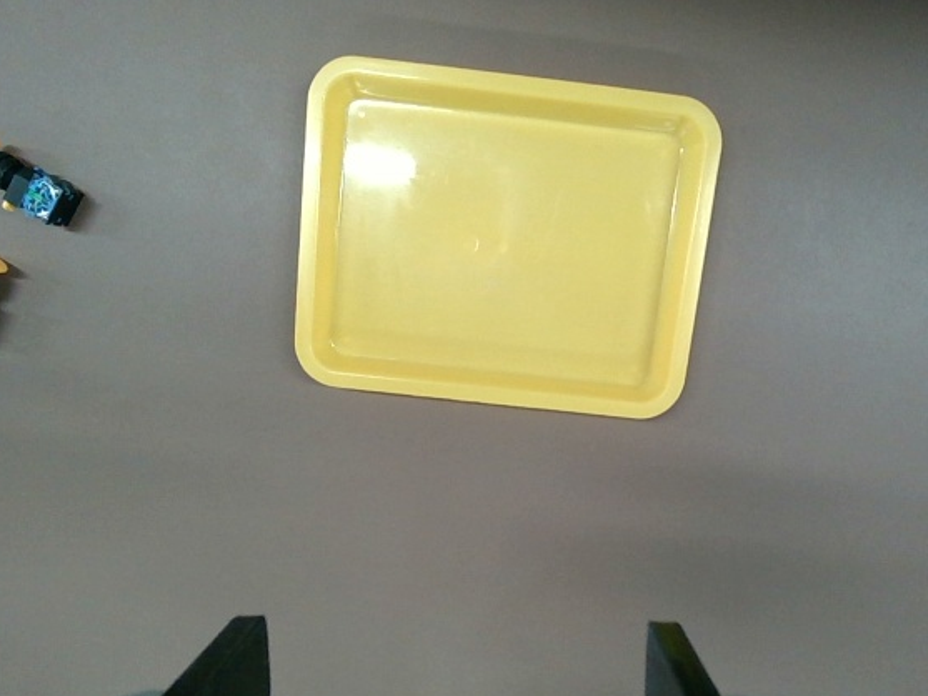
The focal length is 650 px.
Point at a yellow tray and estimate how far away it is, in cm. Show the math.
Pixel: (507, 227)
Edges: (302, 217), (702, 261)
Size in pixels = sqrt((702 - 302)**2 + (261 - 217)**2) = 402 px
Real size ~ 33.5 cm
Distance = focal length * real size / size in pixels = 650 * 33.5 / 402 = 54.2 cm
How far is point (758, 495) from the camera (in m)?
0.599
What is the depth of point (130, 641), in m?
0.617
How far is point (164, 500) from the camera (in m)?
0.593
